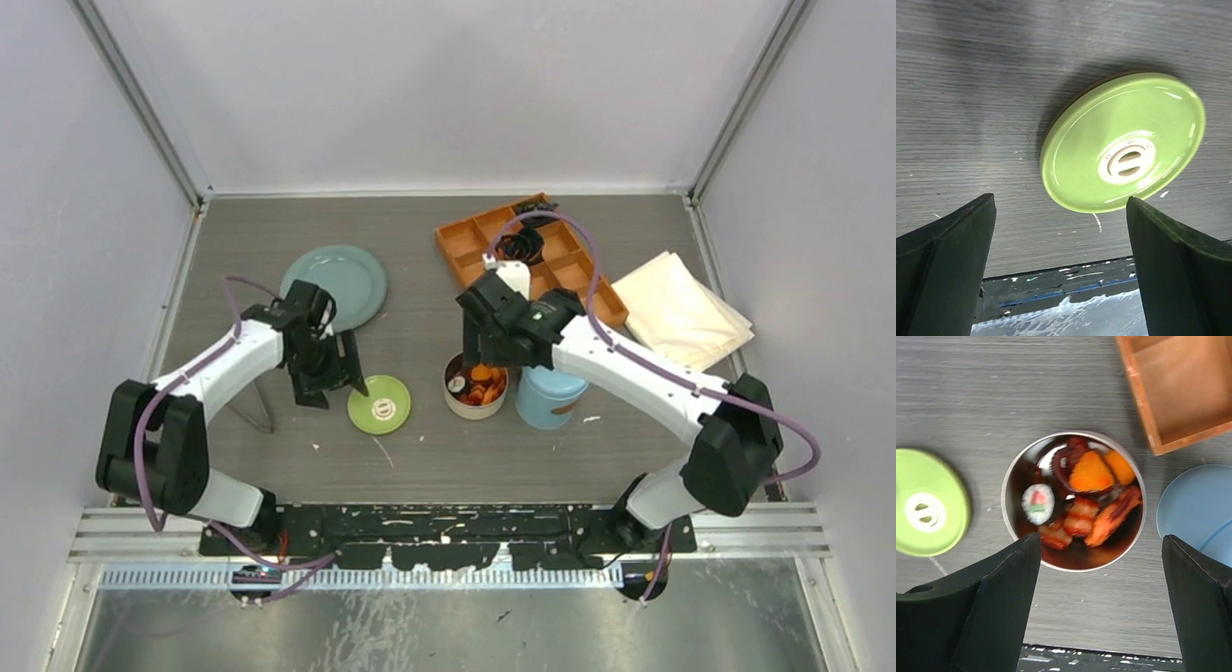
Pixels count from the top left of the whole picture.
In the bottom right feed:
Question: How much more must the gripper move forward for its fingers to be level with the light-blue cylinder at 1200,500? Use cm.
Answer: 5 centimetres ahead.

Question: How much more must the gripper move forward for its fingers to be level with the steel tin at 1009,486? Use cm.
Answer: 7 centimetres ahead.

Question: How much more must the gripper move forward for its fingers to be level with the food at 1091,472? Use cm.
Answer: 8 centimetres ahead.

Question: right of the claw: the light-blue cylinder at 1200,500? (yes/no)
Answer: yes

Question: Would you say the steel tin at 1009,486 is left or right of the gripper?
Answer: Left, I think.

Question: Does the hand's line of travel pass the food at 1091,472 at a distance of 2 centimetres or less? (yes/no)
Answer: no

